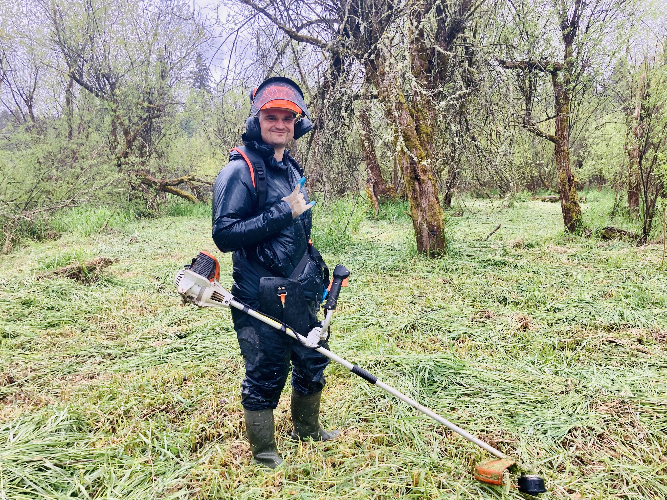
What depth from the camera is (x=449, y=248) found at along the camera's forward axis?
5.62 meters

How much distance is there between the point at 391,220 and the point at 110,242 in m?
6.67

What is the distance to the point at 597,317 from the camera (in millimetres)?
3469

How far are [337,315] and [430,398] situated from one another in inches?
60.6

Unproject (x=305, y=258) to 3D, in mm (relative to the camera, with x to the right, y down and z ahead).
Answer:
(-158, 49, 2062)

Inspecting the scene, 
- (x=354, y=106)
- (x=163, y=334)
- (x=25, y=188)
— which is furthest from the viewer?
(x=25, y=188)

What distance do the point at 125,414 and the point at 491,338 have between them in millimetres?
2956

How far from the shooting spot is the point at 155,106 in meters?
11.4

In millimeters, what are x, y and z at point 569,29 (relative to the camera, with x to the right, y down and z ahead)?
(3809, -3561, 5859)

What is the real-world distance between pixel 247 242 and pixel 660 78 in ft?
25.1

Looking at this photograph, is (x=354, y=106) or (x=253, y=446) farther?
(x=354, y=106)

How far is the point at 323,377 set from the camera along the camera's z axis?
2.14 m

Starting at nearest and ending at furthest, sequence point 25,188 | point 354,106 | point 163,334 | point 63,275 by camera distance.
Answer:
point 163,334 → point 63,275 → point 354,106 → point 25,188

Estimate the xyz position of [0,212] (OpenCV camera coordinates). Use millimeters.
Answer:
(-6058, -676, 6613)

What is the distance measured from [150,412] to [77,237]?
21.3 ft

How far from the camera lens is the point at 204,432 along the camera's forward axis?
228 cm

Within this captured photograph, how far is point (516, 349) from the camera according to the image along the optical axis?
3.09 metres

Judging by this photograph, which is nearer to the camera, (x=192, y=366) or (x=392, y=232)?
(x=192, y=366)

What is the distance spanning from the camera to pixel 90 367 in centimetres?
302

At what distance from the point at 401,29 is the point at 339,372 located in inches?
170

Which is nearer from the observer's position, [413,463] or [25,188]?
[413,463]

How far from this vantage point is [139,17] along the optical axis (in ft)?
34.7

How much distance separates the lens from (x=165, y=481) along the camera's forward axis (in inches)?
74.8
